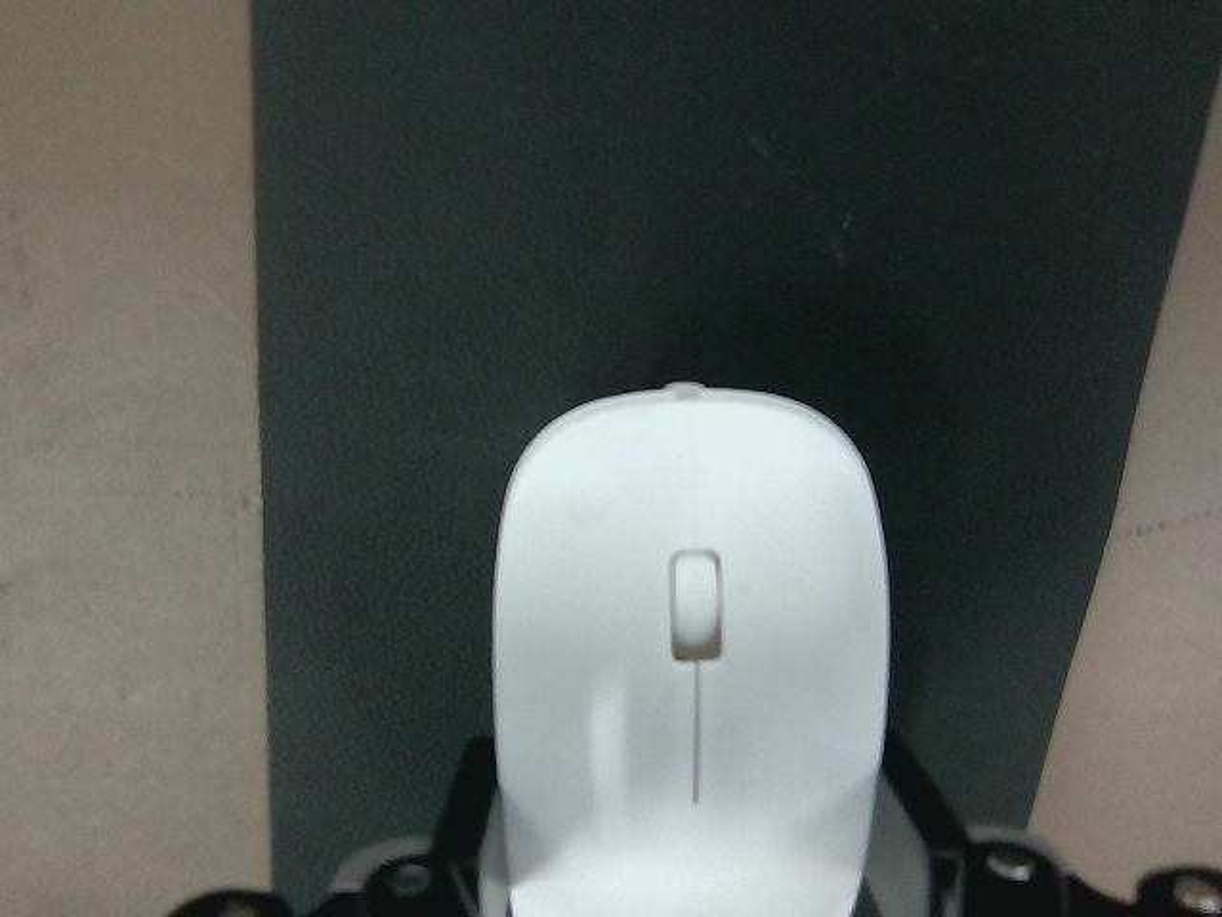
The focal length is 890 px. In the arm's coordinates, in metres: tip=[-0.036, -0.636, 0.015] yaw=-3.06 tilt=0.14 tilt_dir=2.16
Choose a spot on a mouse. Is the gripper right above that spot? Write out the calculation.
Mouse: at (690, 591)
Where the gripper would land: (680, 778)
Offset right in the image ≈ 0.000 m
Offset up in the image ≈ 0.043 m
Image right, in the arm's axes = (cos(yaw), sin(yaw)) = (cos(-3.06), sin(-3.06)) = (-0.997, -0.082)
Image up, in the arm's axes = (-sin(yaw), cos(yaw)) = (0.082, -0.997)
Move = offset right × image right + offset up × image up = 0.000 × (-0.997, -0.082) + 0.043 × (0.082, -0.997) = (0.004, -0.043) m
New position = tip + move = (-0.036, -0.636) + (0.004, -0.043) = (-0.032, -0.679) m
Length of the move = √(0.004² + (-0.043)²) = 0.043 m
Lined up (within 0.02 m)? 0.043 ≥ 0.02, so no
